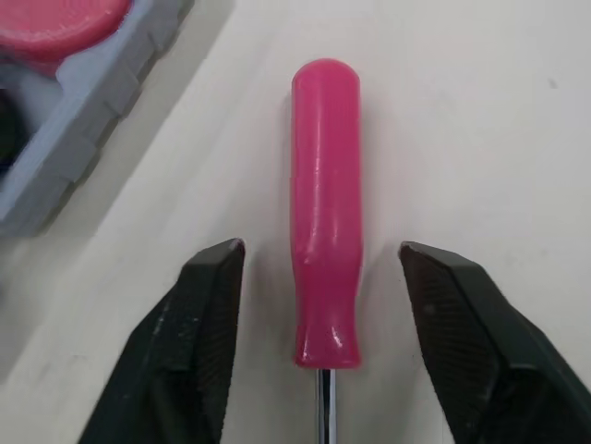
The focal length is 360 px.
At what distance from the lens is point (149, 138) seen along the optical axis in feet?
0.39

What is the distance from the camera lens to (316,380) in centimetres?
9.8

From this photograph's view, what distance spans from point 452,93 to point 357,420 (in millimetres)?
107

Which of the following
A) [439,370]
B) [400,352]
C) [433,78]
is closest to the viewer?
[439,370]

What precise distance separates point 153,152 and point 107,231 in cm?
2.9

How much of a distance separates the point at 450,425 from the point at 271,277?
5.8cm

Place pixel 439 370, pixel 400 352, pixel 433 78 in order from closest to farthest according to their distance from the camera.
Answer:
pixel 439 370
pixel 400 352
pixel 433 78

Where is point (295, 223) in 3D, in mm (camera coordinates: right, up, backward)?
(0, 0, -103)

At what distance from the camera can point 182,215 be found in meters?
0.11

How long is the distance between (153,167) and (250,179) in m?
0.03

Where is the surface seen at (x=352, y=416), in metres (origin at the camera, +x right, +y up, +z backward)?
(0.016, -0.053, -0.099)

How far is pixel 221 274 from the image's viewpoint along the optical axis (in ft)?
0.26

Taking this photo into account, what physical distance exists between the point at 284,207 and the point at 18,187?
74 mm

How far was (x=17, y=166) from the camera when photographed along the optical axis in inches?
3.87

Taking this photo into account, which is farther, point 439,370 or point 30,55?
point 30,55

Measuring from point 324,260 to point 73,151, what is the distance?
0.08m

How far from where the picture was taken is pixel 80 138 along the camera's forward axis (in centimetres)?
10.7

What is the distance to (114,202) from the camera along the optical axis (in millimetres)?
115

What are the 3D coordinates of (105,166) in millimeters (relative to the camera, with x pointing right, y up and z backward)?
(-62, 19, -117)

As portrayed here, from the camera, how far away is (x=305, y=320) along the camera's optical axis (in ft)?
0.32

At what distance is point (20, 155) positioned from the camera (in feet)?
0.36

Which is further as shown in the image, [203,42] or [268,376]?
[203,42]
